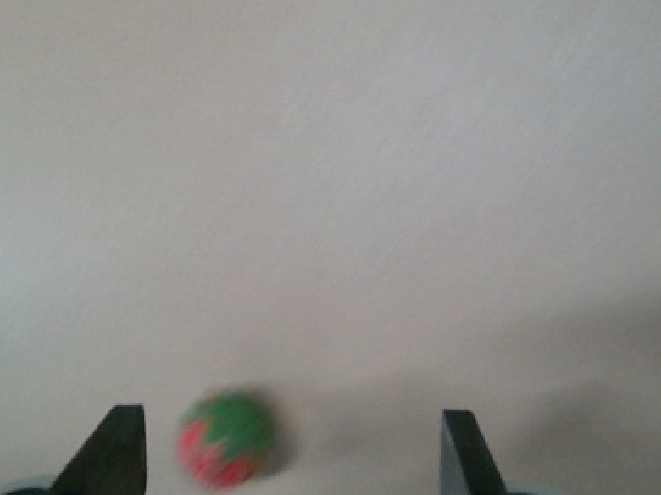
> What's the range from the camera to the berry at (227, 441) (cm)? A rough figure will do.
about 22 cm
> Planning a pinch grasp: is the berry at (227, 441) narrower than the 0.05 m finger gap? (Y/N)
Y
